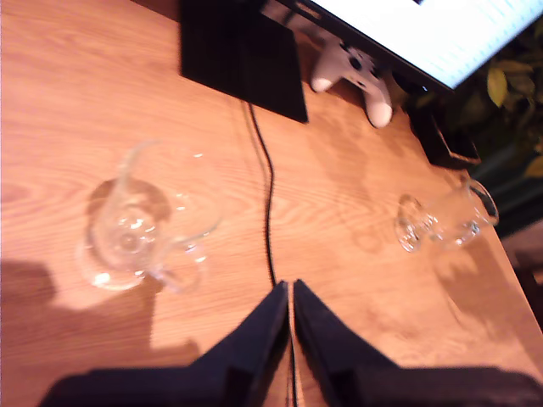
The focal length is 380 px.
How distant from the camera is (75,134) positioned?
1.062ft

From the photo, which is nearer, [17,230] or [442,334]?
[17,230]

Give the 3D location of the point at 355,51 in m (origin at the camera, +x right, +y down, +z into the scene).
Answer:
(0.116, -0.251, 0.603)

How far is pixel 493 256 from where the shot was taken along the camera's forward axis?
0.701m

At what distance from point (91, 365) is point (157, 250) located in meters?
0.098

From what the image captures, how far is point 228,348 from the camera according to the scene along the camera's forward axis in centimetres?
8.7

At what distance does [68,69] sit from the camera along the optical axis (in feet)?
1.143

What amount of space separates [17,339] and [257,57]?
1.407 ft

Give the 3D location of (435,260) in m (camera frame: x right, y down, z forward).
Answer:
(0.231, 0.074, 0.576)

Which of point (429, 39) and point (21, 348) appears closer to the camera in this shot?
point (21, 348)

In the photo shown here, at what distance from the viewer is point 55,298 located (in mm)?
261

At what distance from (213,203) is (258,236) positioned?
0.057 meters

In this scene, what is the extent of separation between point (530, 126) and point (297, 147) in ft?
1.395

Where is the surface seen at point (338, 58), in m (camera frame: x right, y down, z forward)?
(0.086, -0.231, 0.579)

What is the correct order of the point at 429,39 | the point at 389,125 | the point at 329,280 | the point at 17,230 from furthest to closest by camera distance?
the point at 389,125, the point at 429,39, the point at 329,280, the point at 17,230

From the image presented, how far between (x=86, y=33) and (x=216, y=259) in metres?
0.256

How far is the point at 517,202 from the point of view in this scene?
0.938 m

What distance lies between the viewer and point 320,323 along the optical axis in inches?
3.86

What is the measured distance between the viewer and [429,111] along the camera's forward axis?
715 mm

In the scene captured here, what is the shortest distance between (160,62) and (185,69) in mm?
27

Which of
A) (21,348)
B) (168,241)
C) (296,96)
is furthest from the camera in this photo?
(296,96)

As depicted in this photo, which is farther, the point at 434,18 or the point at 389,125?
the point at 389,125

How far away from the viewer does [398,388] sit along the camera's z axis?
0.054 m
